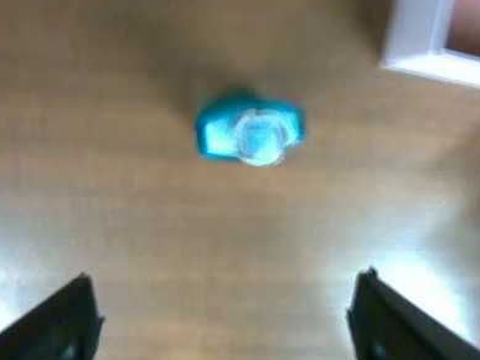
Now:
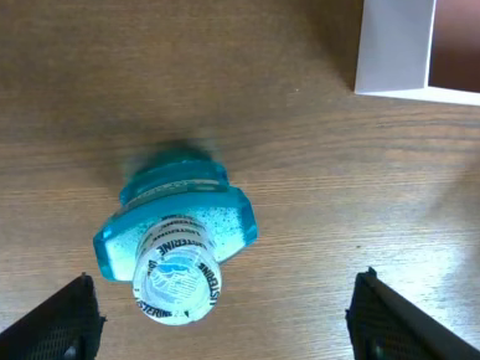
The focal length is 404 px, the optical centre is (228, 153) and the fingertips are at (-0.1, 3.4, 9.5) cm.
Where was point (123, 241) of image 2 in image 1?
[216, 123]
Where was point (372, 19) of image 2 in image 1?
[401, 0]
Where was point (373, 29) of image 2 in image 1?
[402, 7]
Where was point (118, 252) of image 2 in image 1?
[212, 131]
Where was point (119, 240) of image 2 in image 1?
[214, 123]
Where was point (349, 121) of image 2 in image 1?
[373, 88]
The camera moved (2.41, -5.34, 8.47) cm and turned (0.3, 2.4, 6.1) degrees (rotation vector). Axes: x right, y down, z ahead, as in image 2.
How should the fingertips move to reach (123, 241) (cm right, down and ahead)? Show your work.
In image 1: (216, 123)
Lens distortion: small
With the camera's turn undone = (216, 123) rotated by (-0.3, -2.4, -6.1) degrees = (196, 127)
Parallax in y = 127 - 241 = -114 px
Pixels from centre = 127 - 153 = -26 px
Depth = (focal length · move down - pixels from centre · move ahead) / parallax = (404 · (-5.34) - (-26) · 8.47) / (-114) = (-2157.36 - (-220.22)) / (-114) = -1937.14 / (-114) = 17.0 cm
Right of the camera = (x - centre x) · depth / focal length = (123 - 228) · 17.0 / 404 = -4.4 cm
Down from the camera = (y - centre y) · depth / focal length = (241 - 153) · 17.0 / 404 = 3.7 cm
From the fingertips = (right, down, depth) - fingertips = (-4.4, 3.7, 17.0) - (-0.1, 3.4, 9.5) = (-4.3, 0.3, 7.5) cm
Would the fingertips close on that exact spot? no
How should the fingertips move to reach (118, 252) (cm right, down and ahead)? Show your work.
In image 1: (212, 131)
Lens distortion: small
With the camera's turn undone = (212, 131) rotated by (-0.3, -2.4, -6.1) degrees = (193, 136)
Parallax in y = 136 - 252 = -116 px
Pixels from centre = 136 - 153 = -17 px
Depth = (focal length · move down - pixels from centre · move ahead) / parallax = (404 · (-5.34) - (-17) · 8.47) / (-116) = (-2157.36 - (-143.99)) / (-116) = -2013.37 / (-116) = 17.4 cm
Right of the camera = (x - centre x) · depth / focal length = (118 - 228) · 17.4 / 404 = -4.7 cm
Down from the camera = (y - centre y) · depth / focal length = (252 - 153) · 17.4 / 404 = 4.3 cm
From the fingertips = (right, down, depth) - fingertips = (-4.7, 4.3, 17.4) - (-0.1, 3.4, 9.5) = (-4.6, 0.9, 7.9) cm
Would the fingertips close on that exact spot? no
